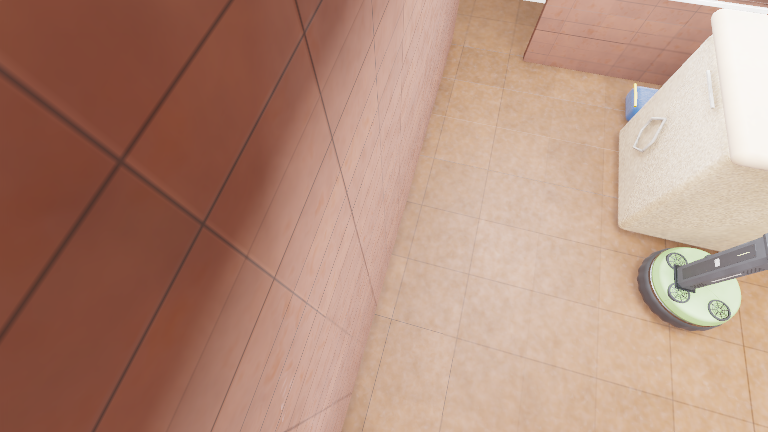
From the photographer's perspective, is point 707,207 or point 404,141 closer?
point 404,141

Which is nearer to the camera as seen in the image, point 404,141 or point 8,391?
point 8,391

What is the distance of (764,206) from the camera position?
206.5 cm

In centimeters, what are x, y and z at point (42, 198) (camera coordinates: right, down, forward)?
(-20.9, -1.1, 21.2)

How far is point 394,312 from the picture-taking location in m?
2.543

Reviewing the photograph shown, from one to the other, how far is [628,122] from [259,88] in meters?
3.475

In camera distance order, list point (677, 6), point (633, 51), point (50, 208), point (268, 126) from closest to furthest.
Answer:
point (50, 208)
point (268, 126)
point (677, 6)
point (633, 51)

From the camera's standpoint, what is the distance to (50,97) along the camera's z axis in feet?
0.665

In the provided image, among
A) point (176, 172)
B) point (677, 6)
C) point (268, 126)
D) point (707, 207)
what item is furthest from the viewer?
point (677, 6)

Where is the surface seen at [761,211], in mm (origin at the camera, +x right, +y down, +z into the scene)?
(2310, -28, 2111)

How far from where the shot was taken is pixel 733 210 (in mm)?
2171

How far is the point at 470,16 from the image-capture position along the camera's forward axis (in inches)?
150.14

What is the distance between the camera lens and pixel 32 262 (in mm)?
215

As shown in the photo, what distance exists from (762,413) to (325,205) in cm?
323.0

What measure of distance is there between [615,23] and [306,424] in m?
3.715

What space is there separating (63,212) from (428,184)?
9.257 feet

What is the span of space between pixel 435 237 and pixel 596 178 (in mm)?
1500

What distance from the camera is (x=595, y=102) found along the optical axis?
328.4 cm

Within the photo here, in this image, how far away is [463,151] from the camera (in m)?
3.098

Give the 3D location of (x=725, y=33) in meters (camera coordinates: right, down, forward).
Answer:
(2.023, -1.081, 2.044)

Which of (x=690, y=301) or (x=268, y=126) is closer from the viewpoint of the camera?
(x=268, y=126)

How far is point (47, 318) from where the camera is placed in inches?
9.13

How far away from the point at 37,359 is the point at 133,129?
0.170 metres
